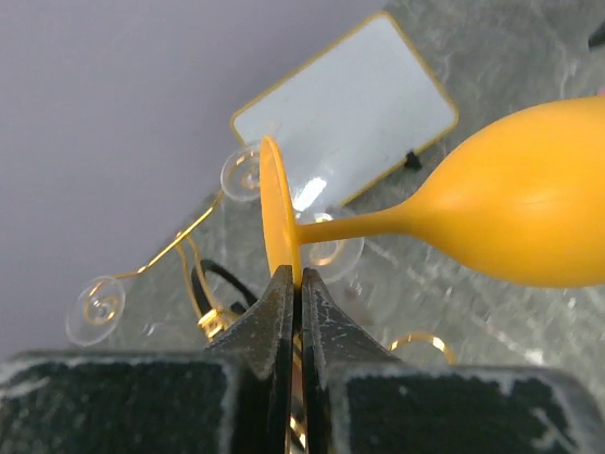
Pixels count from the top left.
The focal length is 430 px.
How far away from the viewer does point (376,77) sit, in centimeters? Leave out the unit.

64.5

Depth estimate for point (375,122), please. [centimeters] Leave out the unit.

64.7

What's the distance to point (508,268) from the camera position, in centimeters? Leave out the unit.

16.5

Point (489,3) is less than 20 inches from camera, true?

no

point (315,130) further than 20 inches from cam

yes

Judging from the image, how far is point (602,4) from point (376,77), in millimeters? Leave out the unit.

391

